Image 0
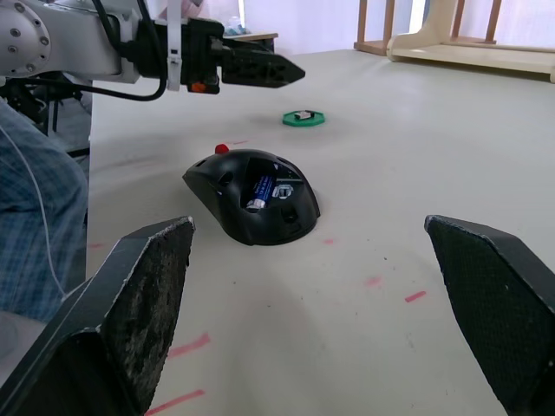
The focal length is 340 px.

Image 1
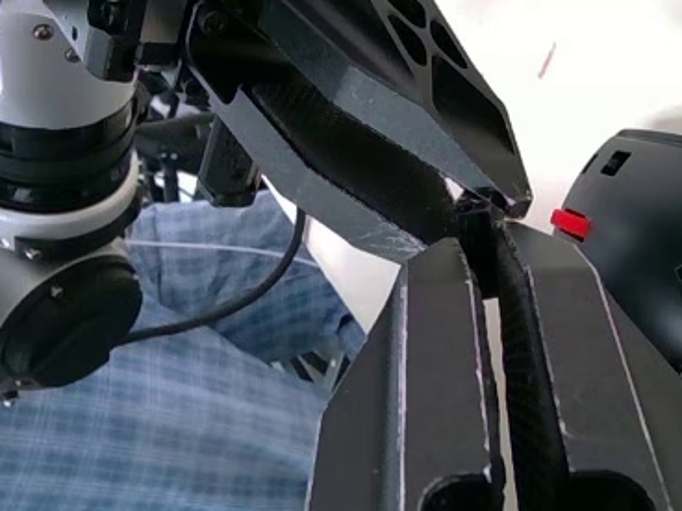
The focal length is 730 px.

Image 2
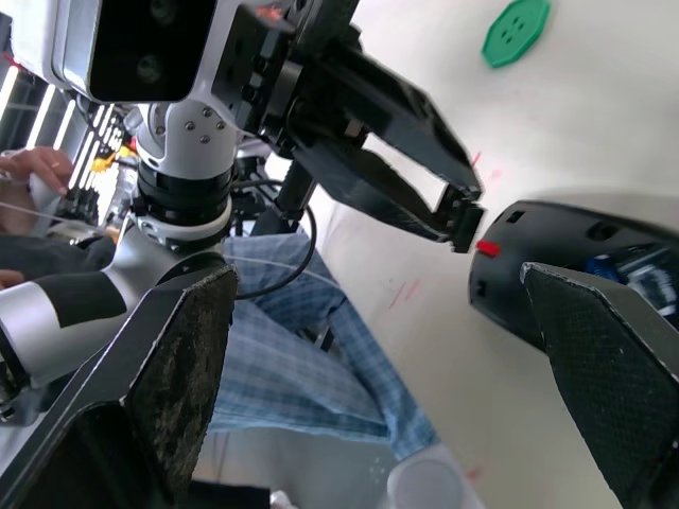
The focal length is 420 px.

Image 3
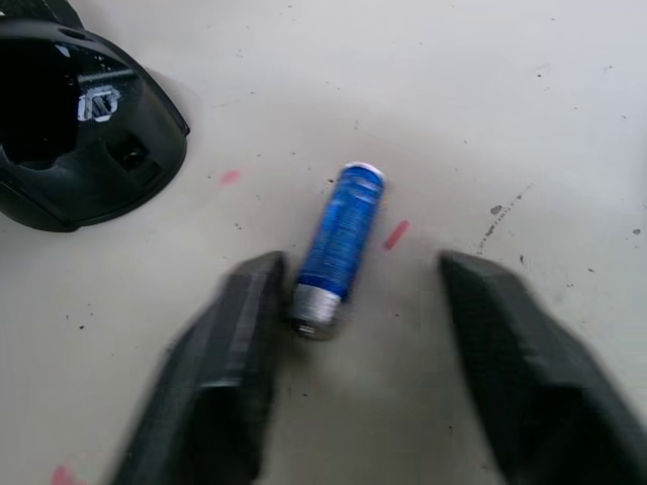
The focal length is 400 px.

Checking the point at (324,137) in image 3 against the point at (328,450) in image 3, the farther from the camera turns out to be the point at (324,137) in image 3.
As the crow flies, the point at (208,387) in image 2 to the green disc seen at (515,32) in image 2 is 0.275 meters.
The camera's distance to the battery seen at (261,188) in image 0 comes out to 0.202 meters.
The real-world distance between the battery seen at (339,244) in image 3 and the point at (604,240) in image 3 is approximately 0.071 meters.
